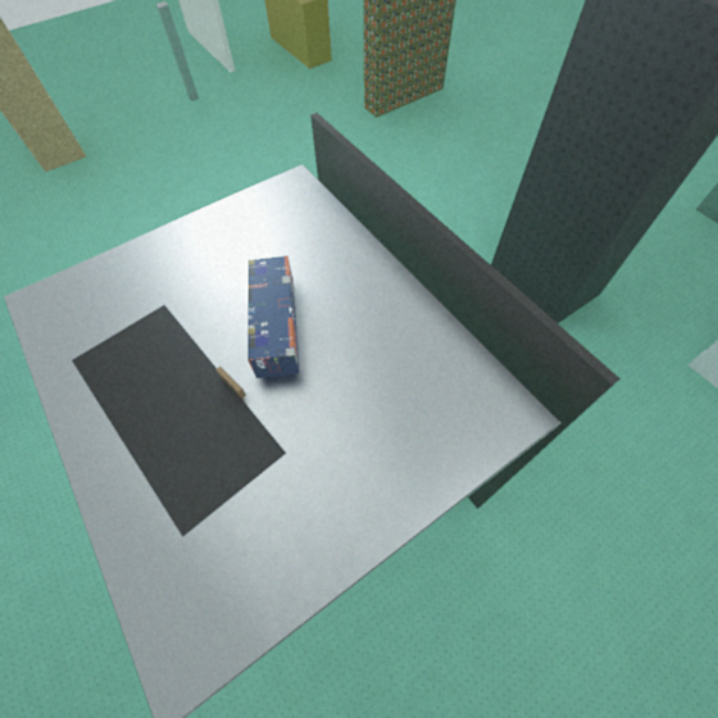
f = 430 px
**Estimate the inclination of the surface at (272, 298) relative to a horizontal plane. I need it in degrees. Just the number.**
0

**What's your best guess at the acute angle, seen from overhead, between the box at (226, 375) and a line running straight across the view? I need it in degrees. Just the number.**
44

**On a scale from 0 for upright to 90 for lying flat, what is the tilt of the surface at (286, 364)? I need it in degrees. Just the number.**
0

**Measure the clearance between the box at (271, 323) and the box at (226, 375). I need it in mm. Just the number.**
35

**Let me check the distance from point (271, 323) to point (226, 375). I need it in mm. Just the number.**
130

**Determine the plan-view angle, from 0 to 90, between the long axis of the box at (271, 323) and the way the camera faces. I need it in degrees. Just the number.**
6

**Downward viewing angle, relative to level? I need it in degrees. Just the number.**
60

